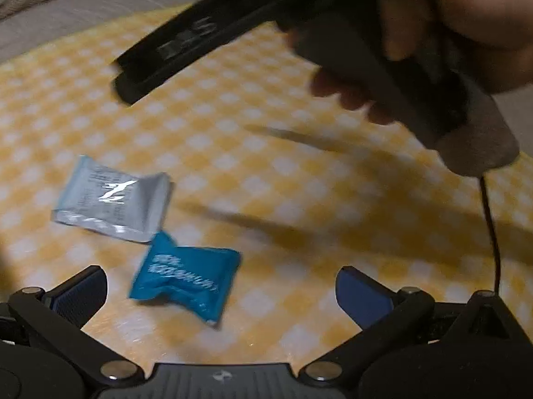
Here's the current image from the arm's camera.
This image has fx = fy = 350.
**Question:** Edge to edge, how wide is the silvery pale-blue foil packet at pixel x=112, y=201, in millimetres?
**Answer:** Close to 54 millimetres.

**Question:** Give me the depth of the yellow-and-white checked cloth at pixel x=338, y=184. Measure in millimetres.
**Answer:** It's roughly 308 millimetres from the lens.

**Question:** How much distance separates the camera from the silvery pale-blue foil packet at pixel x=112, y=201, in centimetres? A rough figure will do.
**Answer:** It's about 27 centimetres away.

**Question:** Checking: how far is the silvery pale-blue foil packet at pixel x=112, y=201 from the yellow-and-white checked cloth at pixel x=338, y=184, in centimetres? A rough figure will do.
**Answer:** Somewhere around 20 centimetres.

